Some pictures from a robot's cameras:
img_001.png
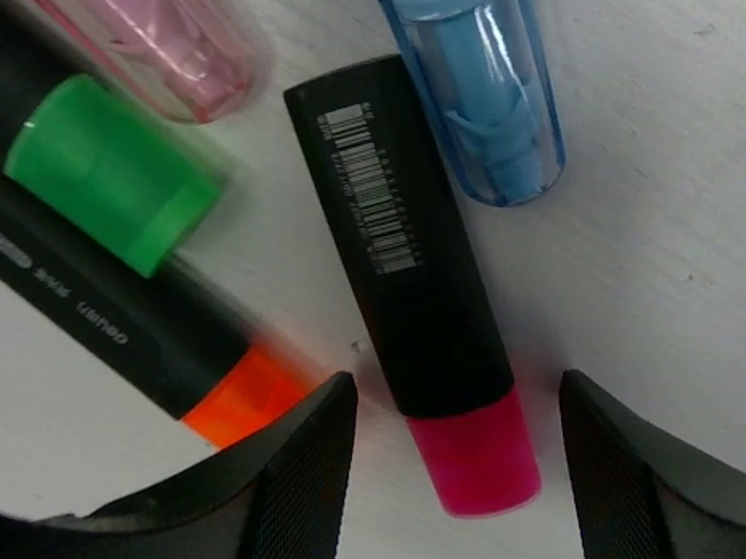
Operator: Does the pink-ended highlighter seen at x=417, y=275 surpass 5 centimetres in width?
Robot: No.
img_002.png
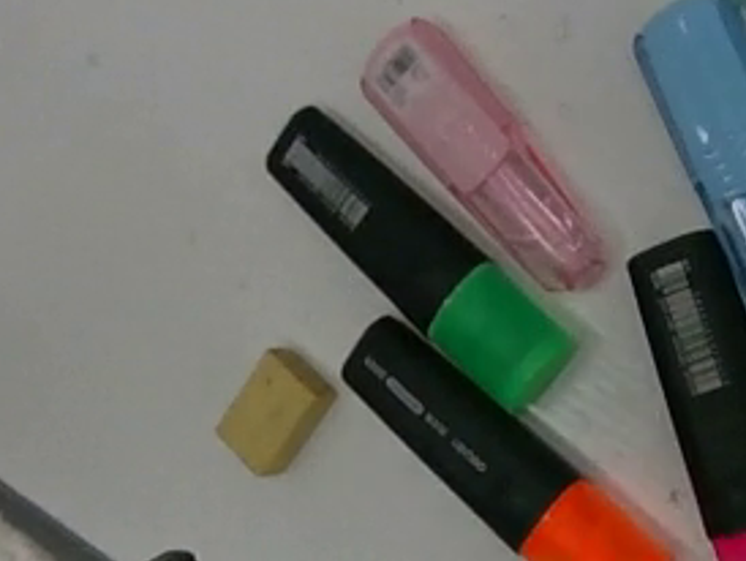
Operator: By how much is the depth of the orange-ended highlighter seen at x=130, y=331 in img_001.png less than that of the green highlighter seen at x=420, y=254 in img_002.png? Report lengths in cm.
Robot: 14.9 centimetres.
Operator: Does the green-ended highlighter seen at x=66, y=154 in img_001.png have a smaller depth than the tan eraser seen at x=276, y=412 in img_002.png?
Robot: Yes.
